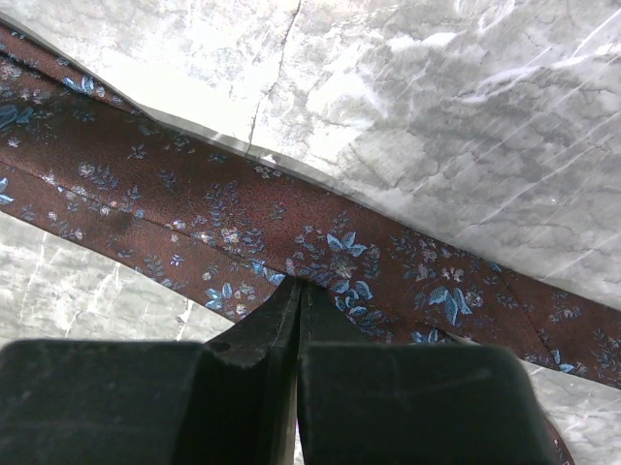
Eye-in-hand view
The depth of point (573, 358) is 14.5 centimetres.
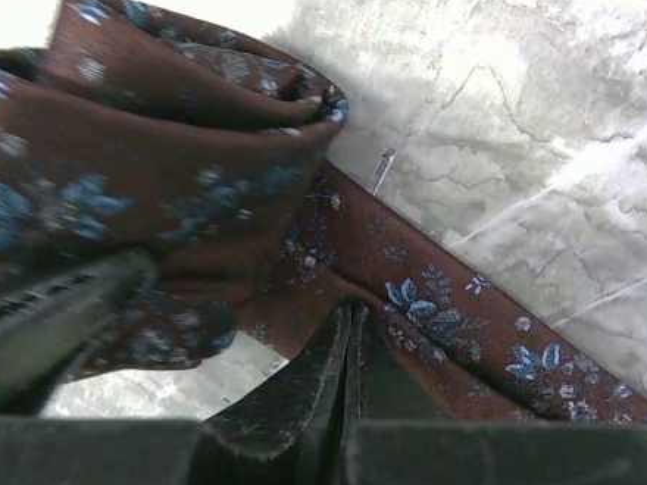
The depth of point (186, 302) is 12.7 centimetres.
